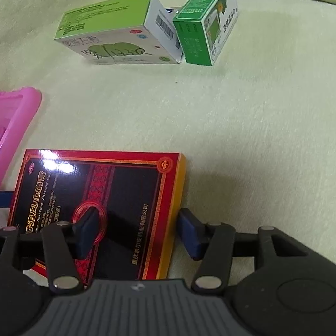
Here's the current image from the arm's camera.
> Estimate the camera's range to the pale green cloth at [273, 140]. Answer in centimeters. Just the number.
18
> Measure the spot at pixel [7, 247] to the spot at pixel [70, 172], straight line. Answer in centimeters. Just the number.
11
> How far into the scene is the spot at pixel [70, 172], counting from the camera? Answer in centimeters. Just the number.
17
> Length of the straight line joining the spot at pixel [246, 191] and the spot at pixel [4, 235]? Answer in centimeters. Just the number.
15
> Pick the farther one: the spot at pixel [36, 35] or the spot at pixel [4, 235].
spot at pixel [36, 35]
